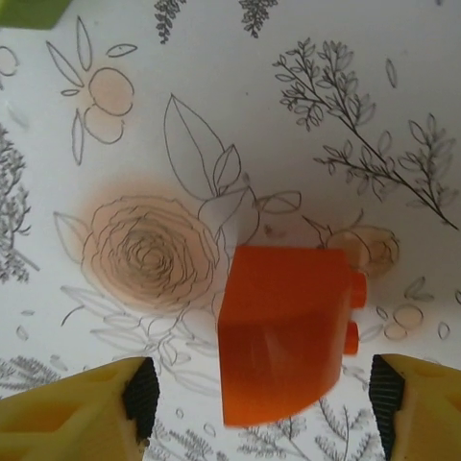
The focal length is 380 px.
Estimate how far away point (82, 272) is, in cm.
10.8
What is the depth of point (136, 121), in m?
0.088
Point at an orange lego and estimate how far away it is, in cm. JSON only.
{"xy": [286, 331], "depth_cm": 7.5}
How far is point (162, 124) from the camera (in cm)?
8.8
